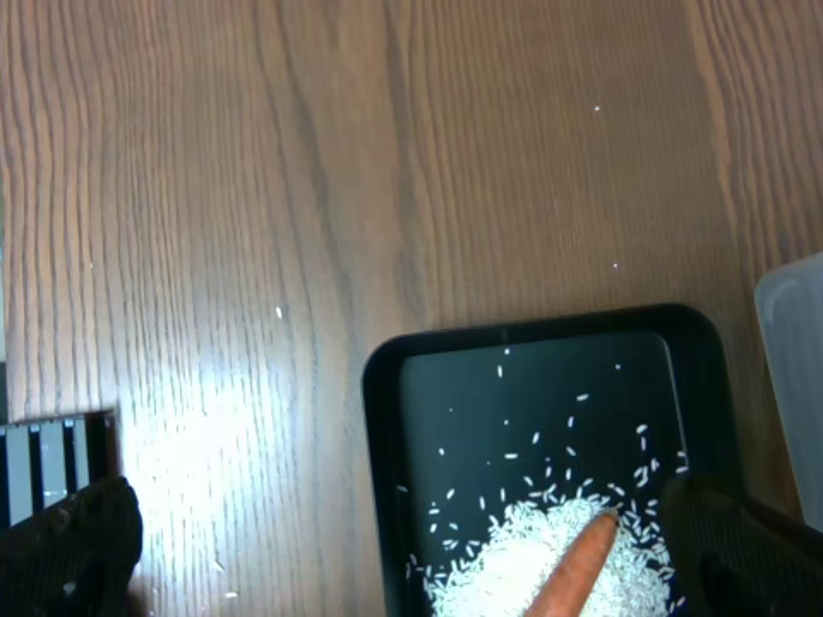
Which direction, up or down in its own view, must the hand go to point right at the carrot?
Should be down.

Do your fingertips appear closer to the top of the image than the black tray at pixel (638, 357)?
No.

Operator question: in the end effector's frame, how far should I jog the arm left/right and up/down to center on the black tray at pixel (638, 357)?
It's 14.0cm to the right and 9.4cm down.

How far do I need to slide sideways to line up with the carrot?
Something like 8.9cm to the right.

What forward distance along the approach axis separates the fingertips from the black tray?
Something like 20.6cm.

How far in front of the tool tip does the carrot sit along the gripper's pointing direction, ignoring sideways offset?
Close to 12.4cm.

